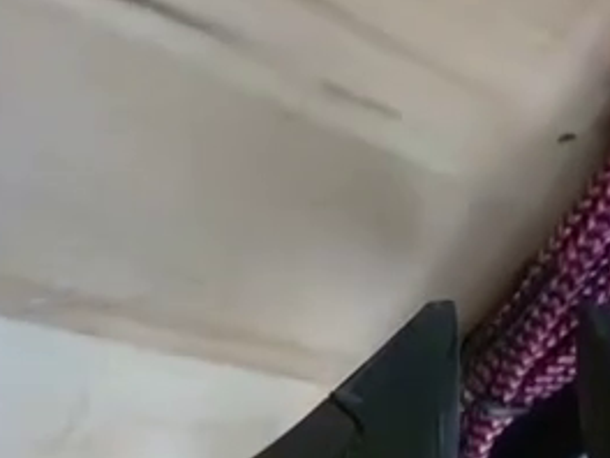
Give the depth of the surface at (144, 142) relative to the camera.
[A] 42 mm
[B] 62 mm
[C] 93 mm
C
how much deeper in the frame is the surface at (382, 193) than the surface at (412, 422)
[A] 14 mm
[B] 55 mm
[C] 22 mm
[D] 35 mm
D
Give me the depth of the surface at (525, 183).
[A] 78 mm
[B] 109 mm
B
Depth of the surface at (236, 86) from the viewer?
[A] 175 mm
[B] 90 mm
B
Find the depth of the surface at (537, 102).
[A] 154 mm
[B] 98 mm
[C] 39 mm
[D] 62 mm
B
